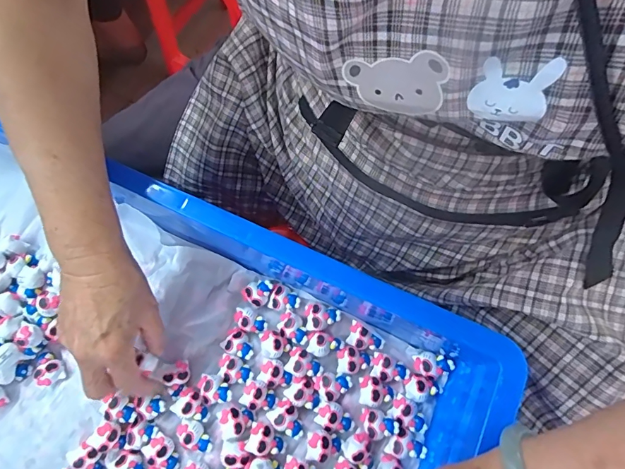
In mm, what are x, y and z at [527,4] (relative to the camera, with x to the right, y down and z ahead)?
(76, -81, 148)

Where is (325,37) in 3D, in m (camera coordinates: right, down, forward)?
(0.006, -0.089, 0.186)

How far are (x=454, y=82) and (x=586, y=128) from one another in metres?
0.059

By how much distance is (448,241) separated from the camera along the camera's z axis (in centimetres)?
36.5

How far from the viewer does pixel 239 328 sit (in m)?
0.412

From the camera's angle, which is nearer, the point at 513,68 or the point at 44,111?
the point at 513,68

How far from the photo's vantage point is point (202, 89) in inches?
17.29

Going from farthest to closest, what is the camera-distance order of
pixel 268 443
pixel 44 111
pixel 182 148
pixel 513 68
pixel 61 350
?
pixel 182 148 > pixel 61 350 > pixel 268 443 > pixel 44 111 > pixel 513 68

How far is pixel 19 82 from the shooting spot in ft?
0.887

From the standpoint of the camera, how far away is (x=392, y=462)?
1.188ft

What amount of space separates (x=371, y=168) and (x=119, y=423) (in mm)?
329

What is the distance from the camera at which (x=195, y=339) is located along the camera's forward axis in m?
0.409

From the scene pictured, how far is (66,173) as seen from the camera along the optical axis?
294mm

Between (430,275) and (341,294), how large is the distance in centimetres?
8.8

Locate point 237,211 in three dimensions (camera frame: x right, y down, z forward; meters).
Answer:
(-0.094, -0.029, 0.509)

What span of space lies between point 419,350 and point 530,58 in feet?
0.971

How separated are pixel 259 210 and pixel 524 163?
0.300 m

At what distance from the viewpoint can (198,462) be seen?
0.370 m

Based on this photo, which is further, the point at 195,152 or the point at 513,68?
the point at 195,152

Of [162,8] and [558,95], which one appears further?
[162,8]

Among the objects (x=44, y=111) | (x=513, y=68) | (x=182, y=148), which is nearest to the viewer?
(x=513, y=68)

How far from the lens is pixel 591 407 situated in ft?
1.097

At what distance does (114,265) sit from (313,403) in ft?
0.712
